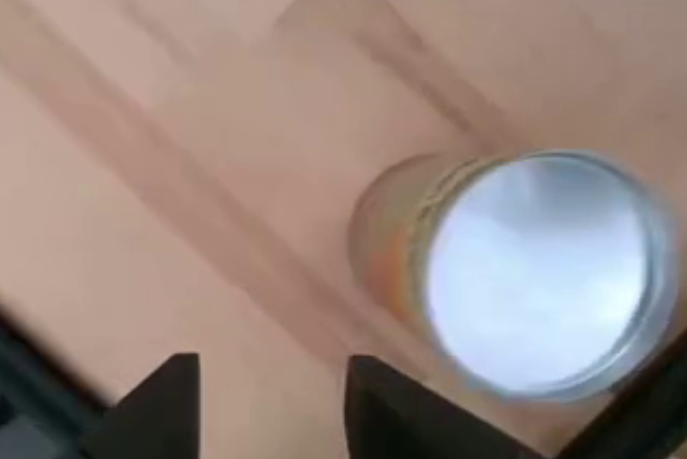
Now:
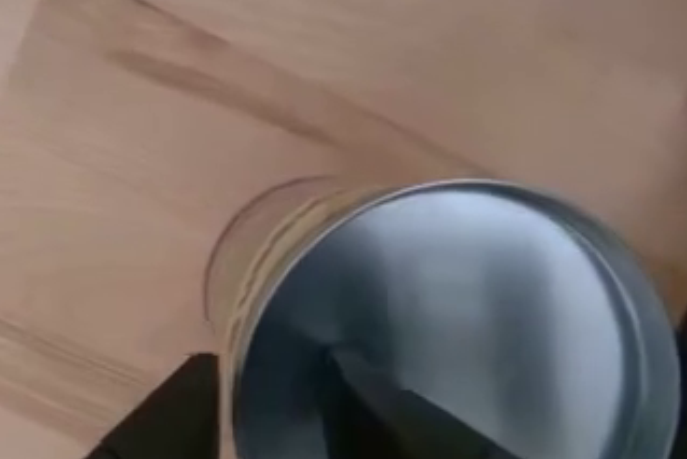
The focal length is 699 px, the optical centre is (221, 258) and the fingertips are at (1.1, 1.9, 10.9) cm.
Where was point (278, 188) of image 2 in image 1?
[429, 156]
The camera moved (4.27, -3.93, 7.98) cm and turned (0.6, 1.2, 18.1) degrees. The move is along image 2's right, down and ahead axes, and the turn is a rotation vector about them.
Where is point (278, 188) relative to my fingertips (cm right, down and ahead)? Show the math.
In image 1: (429, 156)
Lens distortion: small
Corrected for the turn = (429, 156) rotated by (-0.6, -1.2, -18.1) degrees = (373, 107)
Parallax in x = 373 - 278 = 95 px
Pixels from centre = 373 - 221 = 152 px
Depth = (focal length · move right - pixels from centre · move ahead) / parallax = (699 · 4.27 - 152 · 7.98) / 95 = (2984.73 - 1212.96) / 95 = 1771.77 / 95 = 18.7 cm
Right of the camera = (x - centre x) · depth / focal length = (278 - 221) · 18.7 / 699 = 1.5 cm
Down from the camera = (y - centre y) · depth / focal length = (188 - 258) · 18.7 / 699 = -1.9 cm
From the fingertips = (right, down, depth) - fingertips = (1.5, -1.9, 18.7) - (1.1, 1.9, 10.9) = (0.4, -3.8, 7.8) cm
Would the fingertips close on that exact spot? no
